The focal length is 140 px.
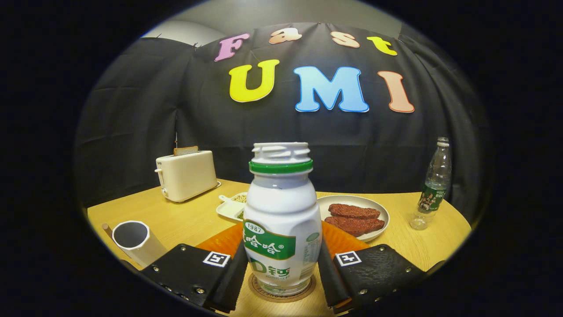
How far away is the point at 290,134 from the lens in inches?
25.35

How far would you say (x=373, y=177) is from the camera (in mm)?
568

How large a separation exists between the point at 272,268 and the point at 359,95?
0.725 m

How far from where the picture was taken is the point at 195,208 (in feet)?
1.121

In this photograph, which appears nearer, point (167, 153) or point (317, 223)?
point (317, 223)

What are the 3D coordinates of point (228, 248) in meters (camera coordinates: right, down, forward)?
(-0.041, 0.071, 0.083)

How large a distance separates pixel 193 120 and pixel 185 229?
87.0 cm

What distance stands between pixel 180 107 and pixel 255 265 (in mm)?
1255

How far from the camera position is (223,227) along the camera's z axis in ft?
0.865

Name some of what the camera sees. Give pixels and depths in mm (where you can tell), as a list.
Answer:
- orange mat (224, 241): 91 mm
- cream toaster (187, 175): 390 mm
- white plate (382, 211): 263 mm
- round coaster (281, 297)
- clear plastic bottle (433, 185)
- small white dish (232, 205): 358 mm

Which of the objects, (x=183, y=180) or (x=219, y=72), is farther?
(x=219, y=72)

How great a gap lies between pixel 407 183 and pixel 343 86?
2.048 ft

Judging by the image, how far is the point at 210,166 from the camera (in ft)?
1.657

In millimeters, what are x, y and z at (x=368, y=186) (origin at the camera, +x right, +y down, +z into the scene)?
(386, 115, 581)

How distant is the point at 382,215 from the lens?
25.2cm

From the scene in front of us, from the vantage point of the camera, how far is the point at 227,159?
0.759m

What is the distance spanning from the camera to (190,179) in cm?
40.4

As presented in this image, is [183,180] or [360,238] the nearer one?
[360,238]
